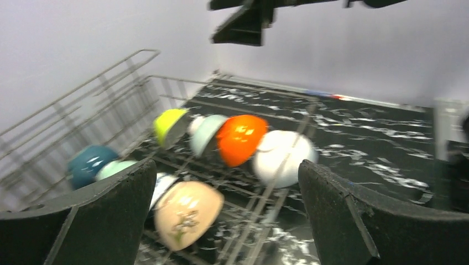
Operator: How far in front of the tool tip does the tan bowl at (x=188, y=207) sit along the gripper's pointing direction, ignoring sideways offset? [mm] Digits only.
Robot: 62
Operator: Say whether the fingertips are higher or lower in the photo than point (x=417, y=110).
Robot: lower
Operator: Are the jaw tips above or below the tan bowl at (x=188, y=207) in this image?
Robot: above
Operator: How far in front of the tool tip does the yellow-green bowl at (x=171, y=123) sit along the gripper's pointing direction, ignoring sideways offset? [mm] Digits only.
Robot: 290
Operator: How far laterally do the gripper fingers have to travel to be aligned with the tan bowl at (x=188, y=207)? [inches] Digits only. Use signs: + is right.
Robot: -2.4
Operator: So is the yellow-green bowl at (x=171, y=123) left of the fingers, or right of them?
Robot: left
